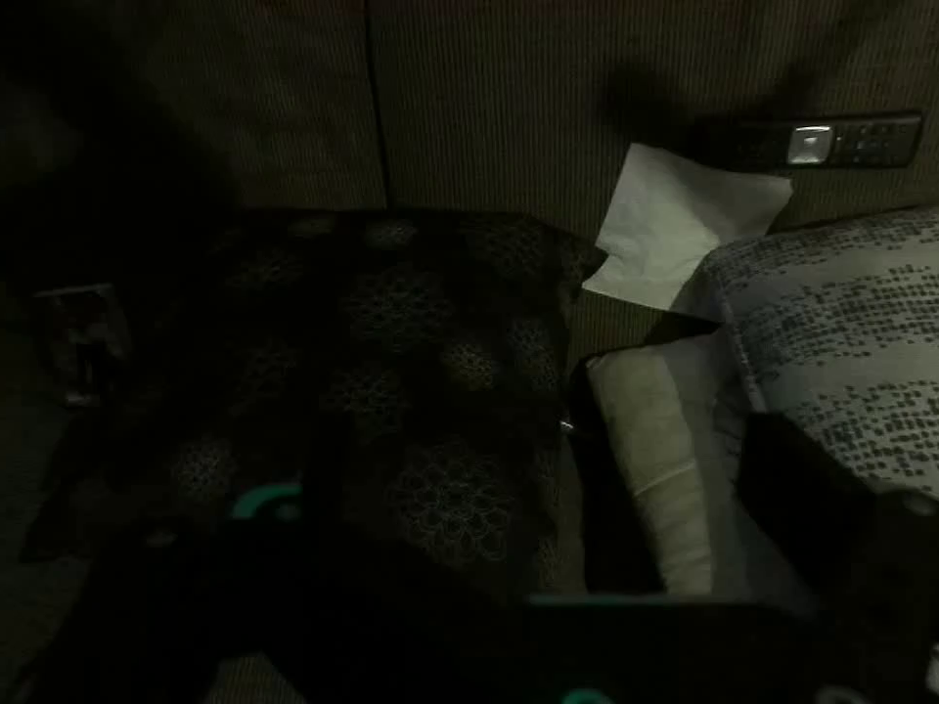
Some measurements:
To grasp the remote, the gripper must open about 46mm.
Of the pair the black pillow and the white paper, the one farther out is the white paper.
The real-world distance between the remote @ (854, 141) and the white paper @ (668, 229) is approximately 176mm.
